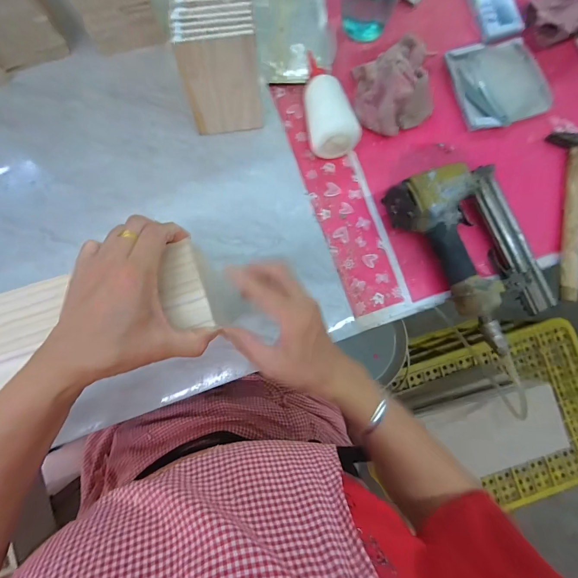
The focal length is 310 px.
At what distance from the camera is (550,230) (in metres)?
0.447

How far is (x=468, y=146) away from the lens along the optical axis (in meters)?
0.466

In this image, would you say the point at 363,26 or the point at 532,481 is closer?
the point at 363,26

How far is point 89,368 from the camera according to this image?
0.224 metres

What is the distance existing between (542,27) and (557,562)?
5.637ft

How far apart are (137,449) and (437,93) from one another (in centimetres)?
65.4

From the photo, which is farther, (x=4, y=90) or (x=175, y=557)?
(x=4, y=90)

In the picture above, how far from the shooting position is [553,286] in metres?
0.432

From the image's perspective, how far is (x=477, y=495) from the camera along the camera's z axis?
0.278m

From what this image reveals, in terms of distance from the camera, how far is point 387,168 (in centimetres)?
44.8

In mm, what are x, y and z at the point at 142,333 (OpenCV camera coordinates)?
(-114, 35, 240)

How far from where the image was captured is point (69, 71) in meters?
0.428

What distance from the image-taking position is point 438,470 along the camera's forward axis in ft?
0.973

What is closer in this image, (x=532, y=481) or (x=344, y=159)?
(x=344, y=159)

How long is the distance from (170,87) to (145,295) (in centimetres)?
34.6

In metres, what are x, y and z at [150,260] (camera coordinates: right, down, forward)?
(-0.109, -0.022, 0.243)

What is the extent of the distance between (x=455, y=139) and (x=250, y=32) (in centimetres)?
32.7

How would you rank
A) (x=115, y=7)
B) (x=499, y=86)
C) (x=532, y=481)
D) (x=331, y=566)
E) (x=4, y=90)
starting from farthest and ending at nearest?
(x=532, y=481)
(x=499, y=86)
(x=4, y=90)
(x=115, y=7)
(x=331, y=566)

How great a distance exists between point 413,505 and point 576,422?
2.697ft

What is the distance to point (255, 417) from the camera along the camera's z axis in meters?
0.393

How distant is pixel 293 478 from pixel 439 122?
1.669 feet

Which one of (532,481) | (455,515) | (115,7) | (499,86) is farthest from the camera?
(532,481)

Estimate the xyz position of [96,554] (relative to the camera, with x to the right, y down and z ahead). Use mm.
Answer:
(-113, 156, 181)
